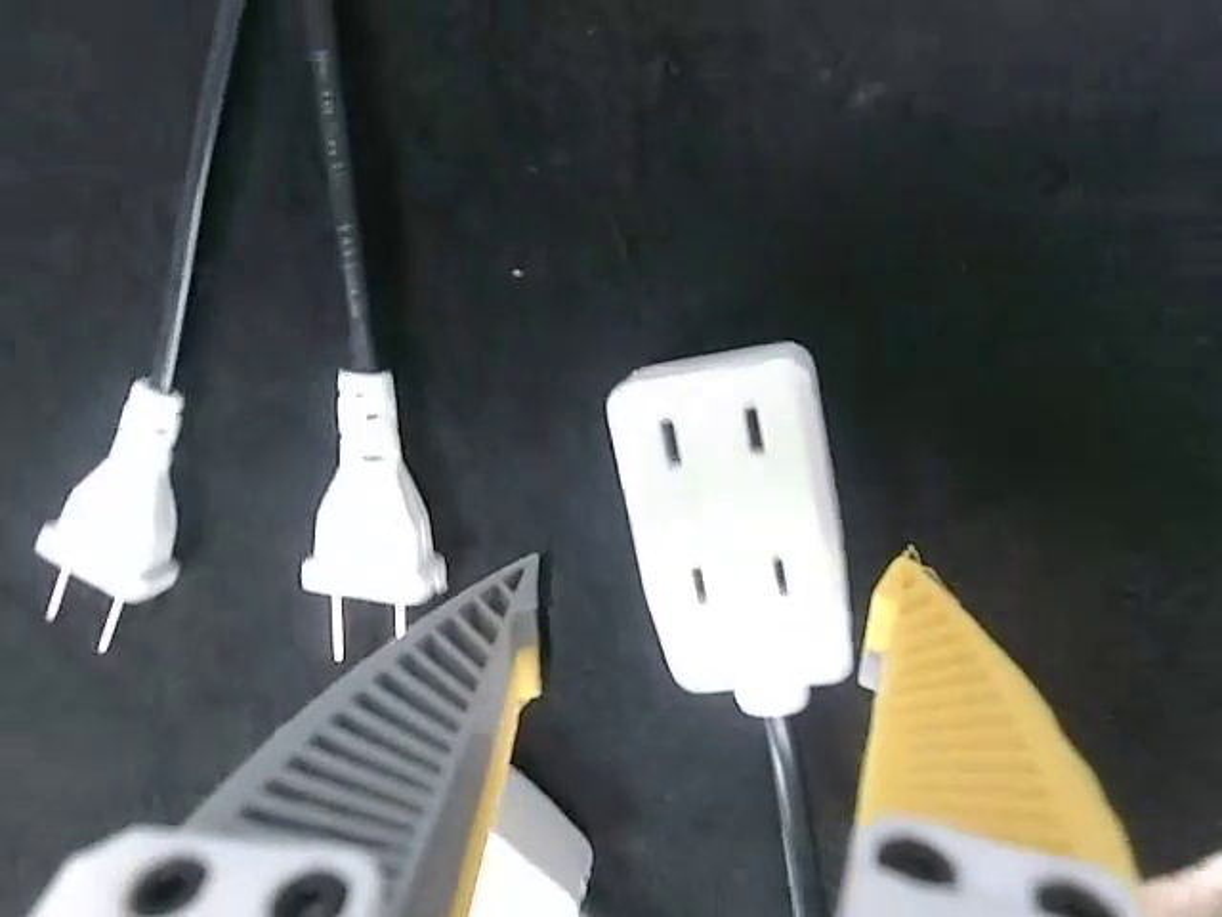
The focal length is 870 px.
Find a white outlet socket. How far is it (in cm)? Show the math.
Position in the image: (737, 514)
Edge pixels: (704, 355), (769, 714)
Apparent size = sqrt((769 - 704)^2 + (714 - 355)^2) = 365 px
Real size: about 5.9 cm
Distance from the camera = focal length * real size / apparent size = 870 * 5.9 / 365 = 14.1 cm
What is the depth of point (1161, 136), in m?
0.124
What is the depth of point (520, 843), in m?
0.160
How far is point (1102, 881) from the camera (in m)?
0.071
